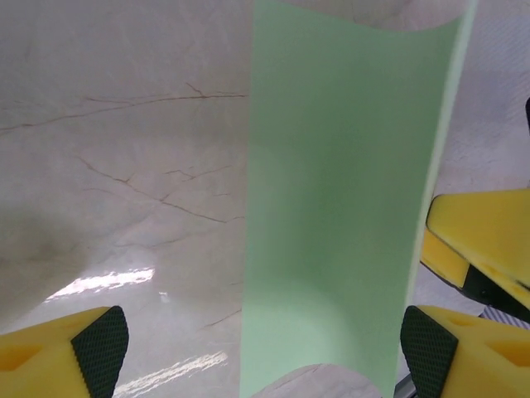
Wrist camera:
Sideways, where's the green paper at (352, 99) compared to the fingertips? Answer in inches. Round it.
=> 2 inches right.
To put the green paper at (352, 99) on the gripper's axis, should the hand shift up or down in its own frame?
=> Up.
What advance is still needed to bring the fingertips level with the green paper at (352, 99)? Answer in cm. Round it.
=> 10 centimeters.
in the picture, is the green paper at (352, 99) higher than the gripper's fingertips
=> Yes.
